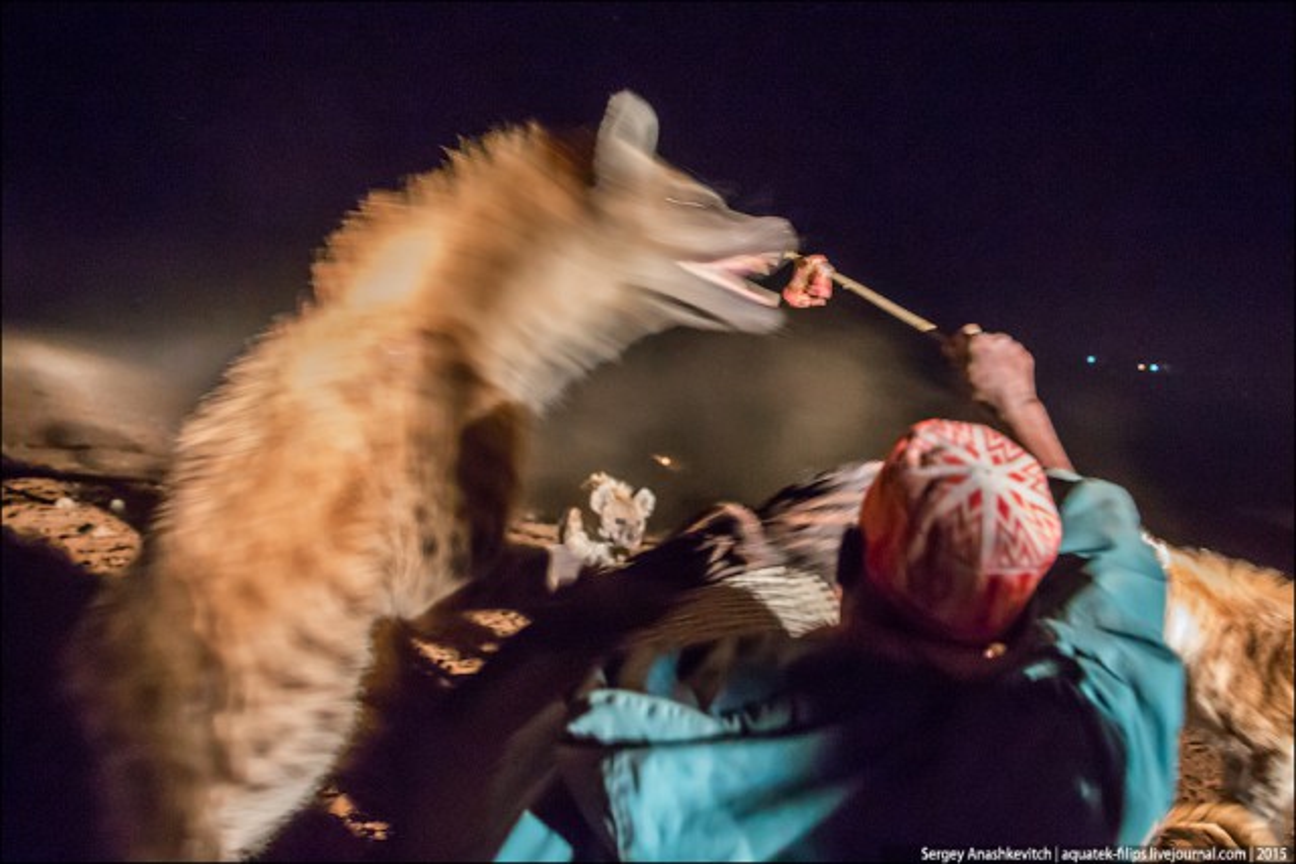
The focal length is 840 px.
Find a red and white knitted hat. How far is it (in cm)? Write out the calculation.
Pixel: (958, 529)
Endpoints: (946, 421), (973, 642)
Span in pixels = sqrt((973 - 946)^2 + (642 - 421)^2) = 223 px
Actual span: about 19.0 cm
Depth = focal length * actual span / span in pixels = 840 * 19.0 / 223 = 71.6 cm
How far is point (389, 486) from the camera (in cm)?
76.8
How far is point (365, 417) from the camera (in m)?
0.77
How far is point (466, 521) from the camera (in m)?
0.84
